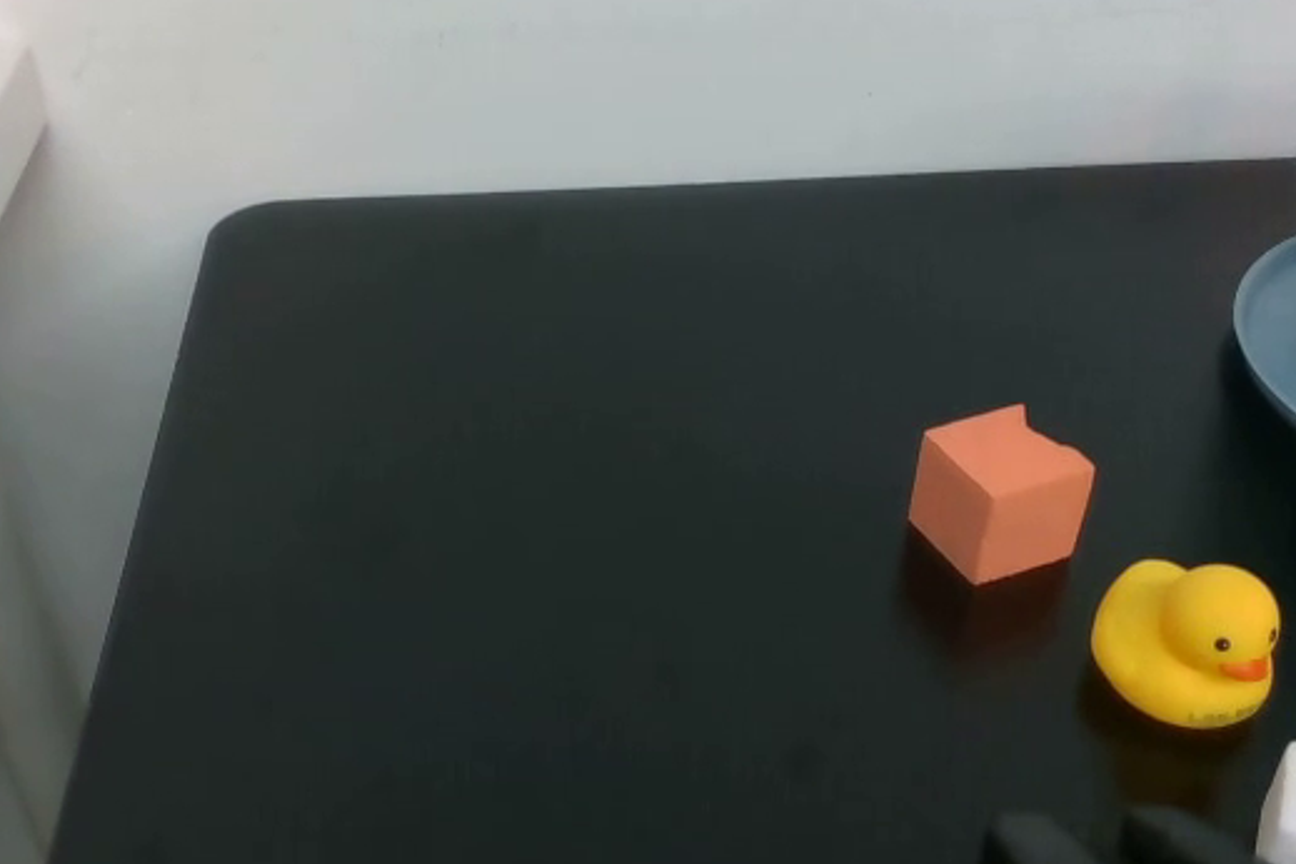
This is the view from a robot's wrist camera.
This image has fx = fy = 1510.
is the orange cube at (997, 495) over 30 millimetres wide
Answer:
Yes.
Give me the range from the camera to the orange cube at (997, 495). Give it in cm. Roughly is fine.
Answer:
47 centimetres.
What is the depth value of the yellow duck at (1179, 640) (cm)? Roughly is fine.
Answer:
43 centimetres.
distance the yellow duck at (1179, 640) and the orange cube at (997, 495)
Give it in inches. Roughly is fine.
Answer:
3 inches.
